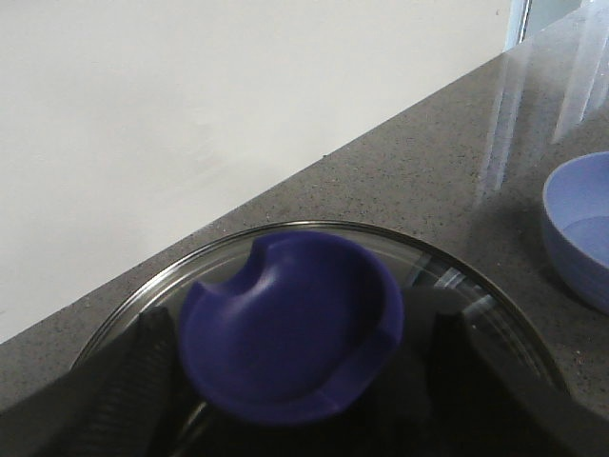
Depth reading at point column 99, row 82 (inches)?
12.7 inches
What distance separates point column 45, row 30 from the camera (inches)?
11.4 inches
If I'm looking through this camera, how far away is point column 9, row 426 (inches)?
2.6 inches
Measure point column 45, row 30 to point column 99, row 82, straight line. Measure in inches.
1.8 inches
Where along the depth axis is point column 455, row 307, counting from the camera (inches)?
6.8 inches
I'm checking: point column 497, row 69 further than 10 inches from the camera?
Yes
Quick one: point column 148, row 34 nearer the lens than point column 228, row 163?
Yes
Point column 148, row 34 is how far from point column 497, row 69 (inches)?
19.2 inches
